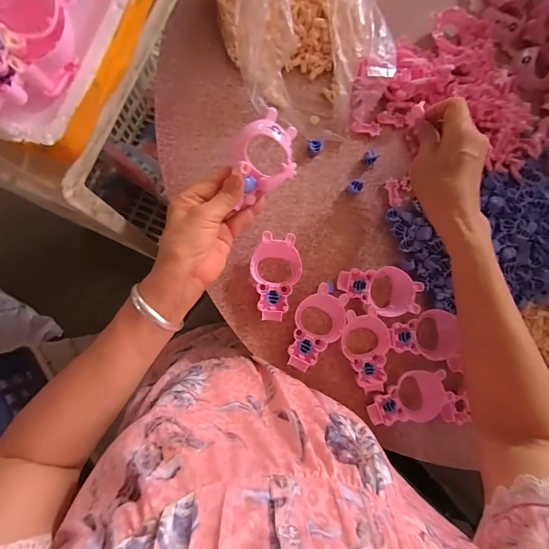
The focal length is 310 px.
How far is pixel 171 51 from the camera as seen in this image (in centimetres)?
39.3

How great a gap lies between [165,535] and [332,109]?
462 mm

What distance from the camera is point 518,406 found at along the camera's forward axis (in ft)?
0.935

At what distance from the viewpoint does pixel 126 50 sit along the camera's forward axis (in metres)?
0.284

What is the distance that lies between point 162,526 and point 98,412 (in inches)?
5.80

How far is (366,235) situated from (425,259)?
80 millimetres

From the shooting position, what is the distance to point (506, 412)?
28.9 cm

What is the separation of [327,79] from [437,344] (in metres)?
0.385

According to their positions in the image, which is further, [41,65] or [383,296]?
[383,296]

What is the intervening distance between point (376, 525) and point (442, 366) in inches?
10.55

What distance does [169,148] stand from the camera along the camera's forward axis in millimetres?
389

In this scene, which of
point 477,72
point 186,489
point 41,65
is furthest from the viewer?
point 477,72

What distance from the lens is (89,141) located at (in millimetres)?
279

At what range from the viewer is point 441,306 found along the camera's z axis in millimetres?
409

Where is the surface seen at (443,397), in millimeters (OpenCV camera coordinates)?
(207, 150, 381)

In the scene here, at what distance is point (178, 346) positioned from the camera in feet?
1.513

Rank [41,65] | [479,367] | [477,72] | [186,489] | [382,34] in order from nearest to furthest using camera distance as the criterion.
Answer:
[186,489] < [41,65] < [479,367] < [382,34] < [477,72]

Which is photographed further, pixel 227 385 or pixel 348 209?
pixel 348 209

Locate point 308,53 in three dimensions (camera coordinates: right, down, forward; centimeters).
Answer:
(4.5, -29.2, 41.2)

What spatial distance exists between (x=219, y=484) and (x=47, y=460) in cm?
18.1

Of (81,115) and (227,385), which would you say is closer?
(81,115)

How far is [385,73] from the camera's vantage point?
388 mm

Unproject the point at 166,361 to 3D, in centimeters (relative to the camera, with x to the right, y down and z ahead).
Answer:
(-15.4, 12.4, 44.3)
